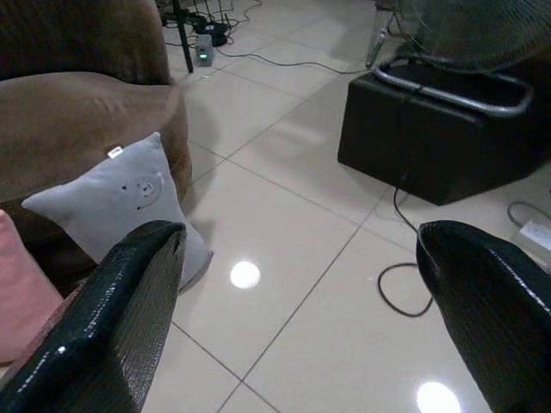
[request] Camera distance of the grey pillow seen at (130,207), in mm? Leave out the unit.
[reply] 703
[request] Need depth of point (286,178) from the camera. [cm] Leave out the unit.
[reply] 120.8
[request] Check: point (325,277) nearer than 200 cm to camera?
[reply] yep
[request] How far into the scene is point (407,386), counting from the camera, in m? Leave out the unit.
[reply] 0.743
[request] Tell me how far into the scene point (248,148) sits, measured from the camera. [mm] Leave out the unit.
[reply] 1331
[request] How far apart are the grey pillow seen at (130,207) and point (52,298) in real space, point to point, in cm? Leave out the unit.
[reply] 29.8
